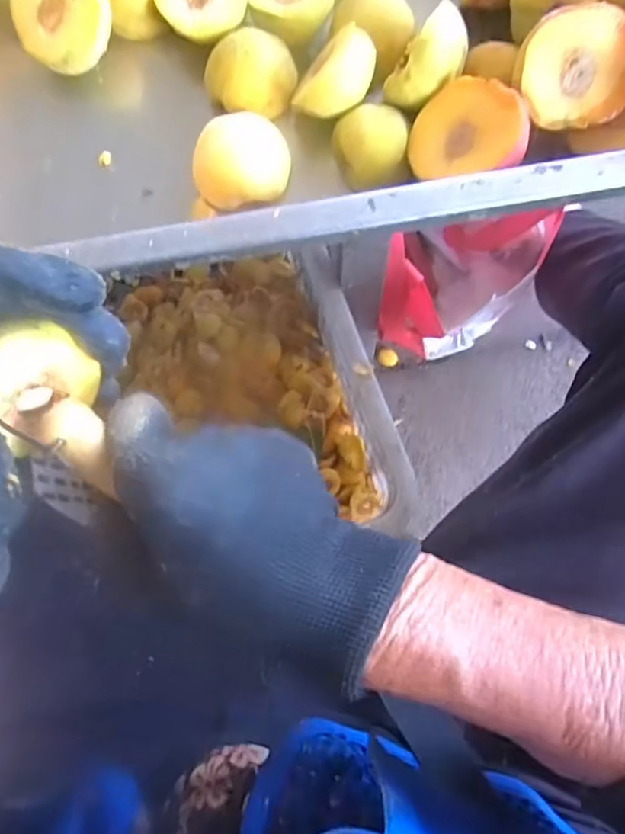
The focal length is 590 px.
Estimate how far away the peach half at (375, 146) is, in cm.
37.8
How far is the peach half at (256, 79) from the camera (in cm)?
38.5
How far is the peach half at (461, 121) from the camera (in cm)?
36.7
